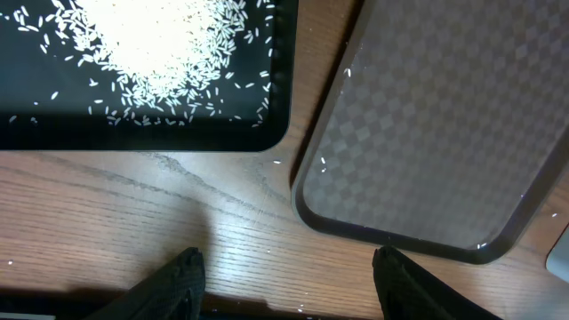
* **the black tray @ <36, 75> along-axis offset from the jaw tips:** 14 cm
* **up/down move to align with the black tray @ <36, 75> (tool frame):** Up by 4 cm
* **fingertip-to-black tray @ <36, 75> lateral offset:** Left by 18 cm
